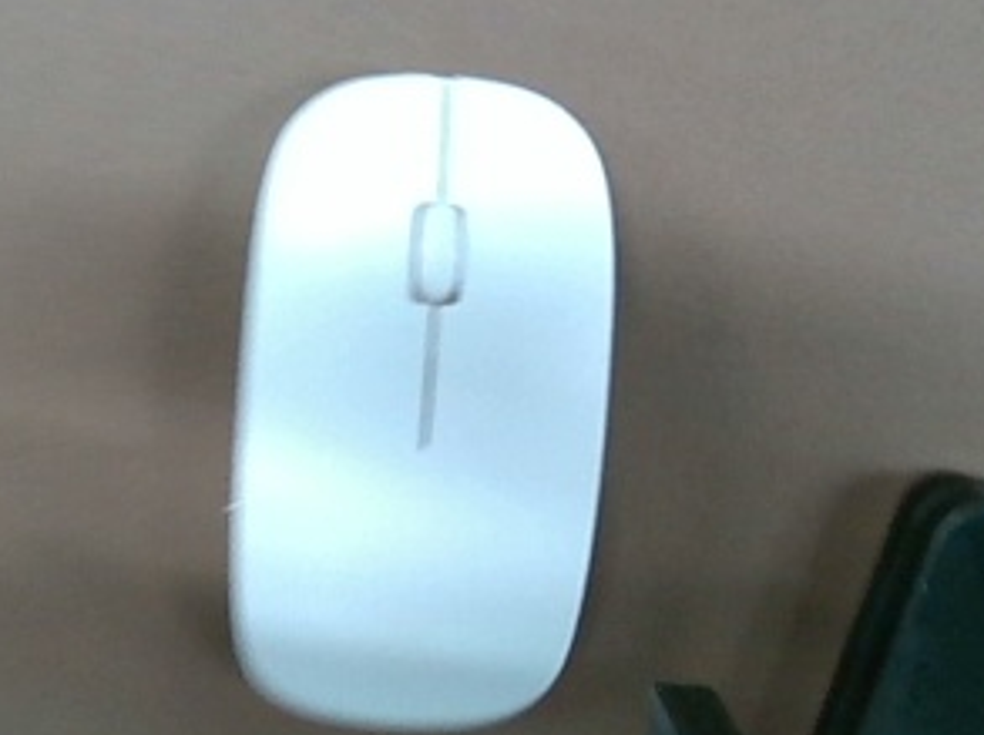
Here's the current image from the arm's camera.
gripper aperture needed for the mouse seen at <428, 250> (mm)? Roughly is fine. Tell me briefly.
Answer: Best guess: 59 mm.
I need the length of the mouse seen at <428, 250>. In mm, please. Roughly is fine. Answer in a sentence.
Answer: It comes to about 112 mm.
